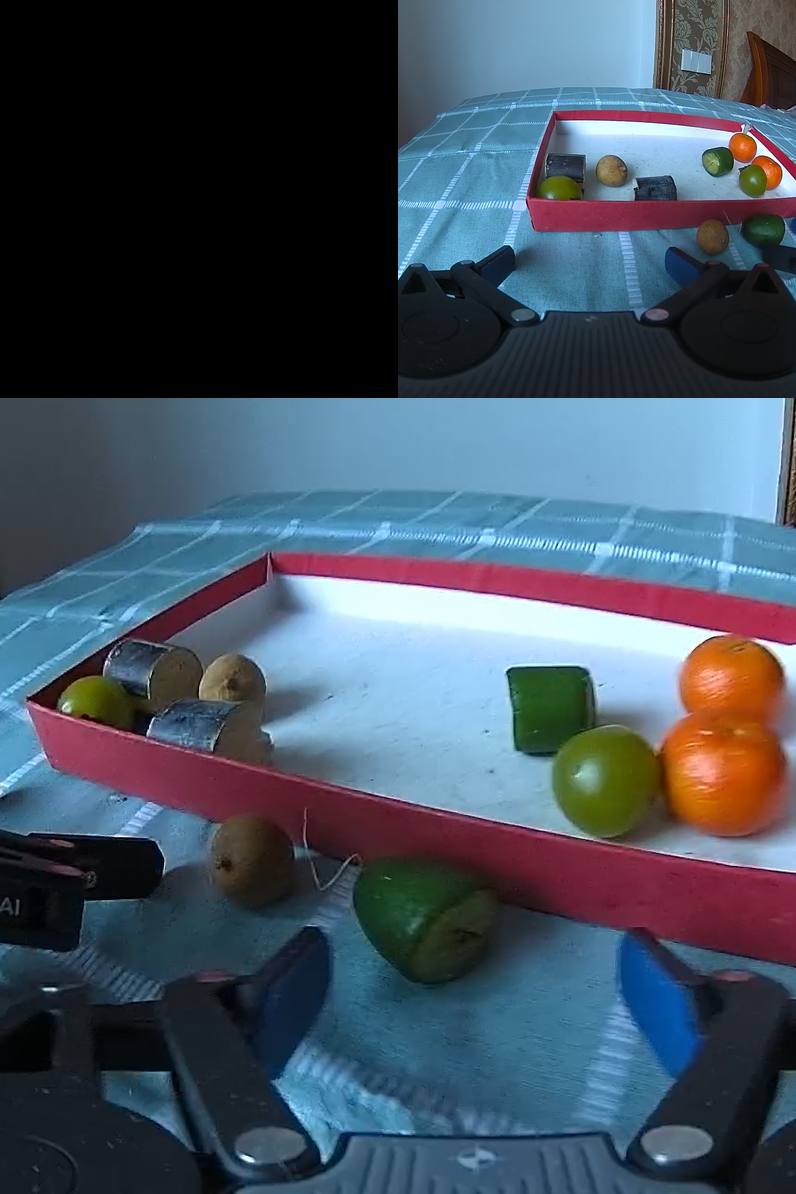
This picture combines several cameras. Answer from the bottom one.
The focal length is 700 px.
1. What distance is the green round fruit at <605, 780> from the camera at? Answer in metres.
The green round fruit at <605, 780> sits about 0.207 metres away.
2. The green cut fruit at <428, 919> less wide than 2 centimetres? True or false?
false
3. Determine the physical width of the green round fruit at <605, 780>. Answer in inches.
About 1.4 inches, judging by the image.
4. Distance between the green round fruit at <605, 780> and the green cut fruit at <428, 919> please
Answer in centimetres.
approx 7.5 centimetres
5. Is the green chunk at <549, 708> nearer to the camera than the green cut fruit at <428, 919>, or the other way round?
That's the green cut fruit.
